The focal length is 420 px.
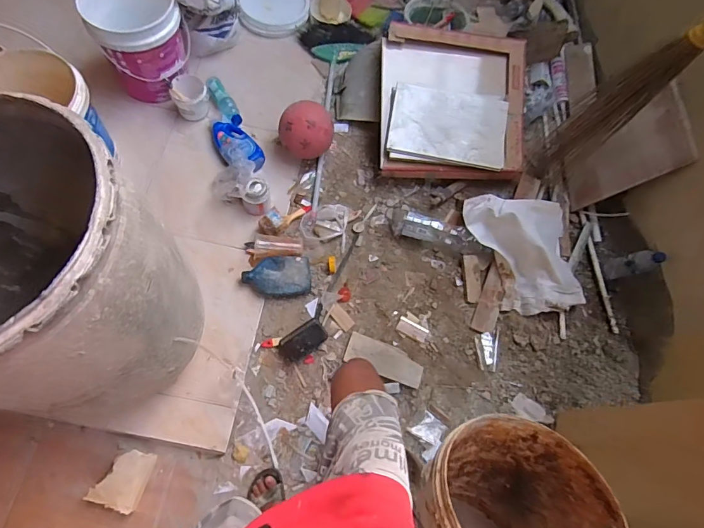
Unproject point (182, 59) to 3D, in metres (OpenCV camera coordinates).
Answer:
(-0.563, -0.676, 1.368)

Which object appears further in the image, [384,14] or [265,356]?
[384,14]

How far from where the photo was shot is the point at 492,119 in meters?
1.41

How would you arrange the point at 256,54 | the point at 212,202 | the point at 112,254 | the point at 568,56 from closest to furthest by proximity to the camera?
1. the point at 112,254
2. the point at 212,202
3. the point at 256,54
4. the point at 568,56

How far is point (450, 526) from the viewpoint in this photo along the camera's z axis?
0.65m

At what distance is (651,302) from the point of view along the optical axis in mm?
1263

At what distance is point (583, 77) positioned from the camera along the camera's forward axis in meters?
1.67

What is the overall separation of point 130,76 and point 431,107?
3.238ft

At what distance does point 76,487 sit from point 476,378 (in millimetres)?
1117

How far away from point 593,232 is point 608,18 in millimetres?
794

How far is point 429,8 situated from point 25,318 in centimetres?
158.7

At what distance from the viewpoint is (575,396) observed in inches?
50.89

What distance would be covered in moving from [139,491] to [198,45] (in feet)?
4.65

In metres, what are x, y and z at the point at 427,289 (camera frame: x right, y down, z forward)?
(0.238, 0.082, 1.359)

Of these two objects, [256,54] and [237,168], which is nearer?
[237,168]

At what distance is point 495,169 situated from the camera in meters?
1.39

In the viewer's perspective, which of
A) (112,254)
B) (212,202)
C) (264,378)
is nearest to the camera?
(112,254)

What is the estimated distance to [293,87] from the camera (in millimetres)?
1541

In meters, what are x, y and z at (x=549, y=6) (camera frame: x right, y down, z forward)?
(0.696, -0.913, 1.521)

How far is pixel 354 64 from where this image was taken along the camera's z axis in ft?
5.06

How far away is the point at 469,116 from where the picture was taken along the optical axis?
1.40 m

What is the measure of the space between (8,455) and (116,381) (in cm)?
59.5

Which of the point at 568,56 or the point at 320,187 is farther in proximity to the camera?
the point at 568,56
